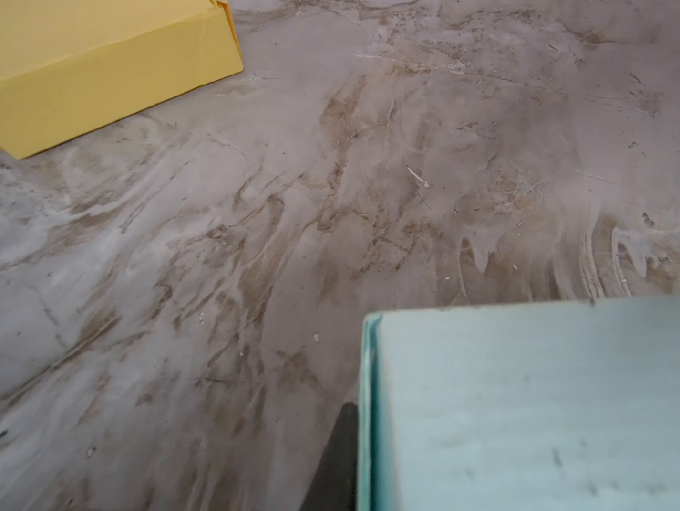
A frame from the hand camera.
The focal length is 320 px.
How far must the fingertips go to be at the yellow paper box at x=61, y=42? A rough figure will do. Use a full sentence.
The Euclidean distance from the gripper fingertips to the yellow paper box at x=61, y=42 is 10 in.
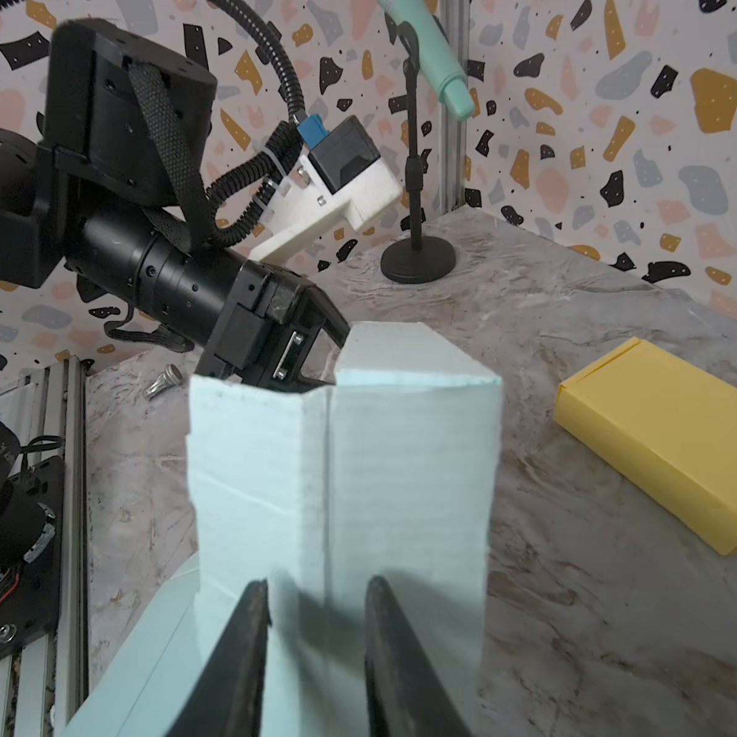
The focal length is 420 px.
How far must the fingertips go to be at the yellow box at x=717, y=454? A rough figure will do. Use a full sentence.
The Euclidean distance from the gripper fingertips to the yellow box at x=717, y=454 is 14 in.
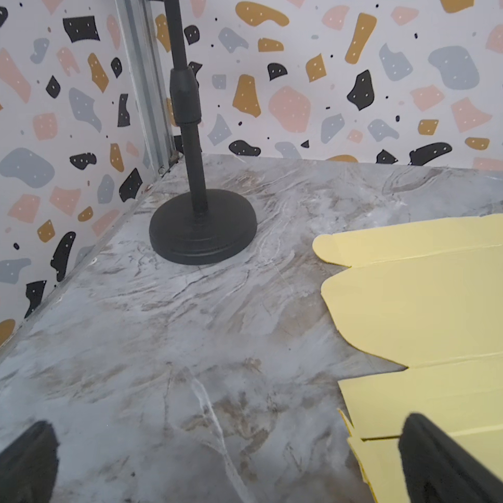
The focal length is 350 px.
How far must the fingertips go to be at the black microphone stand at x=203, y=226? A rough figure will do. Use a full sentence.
The Euclidean distance from the gripper fingertips to the black microphone stand at x=203, y=226 is 11 in.
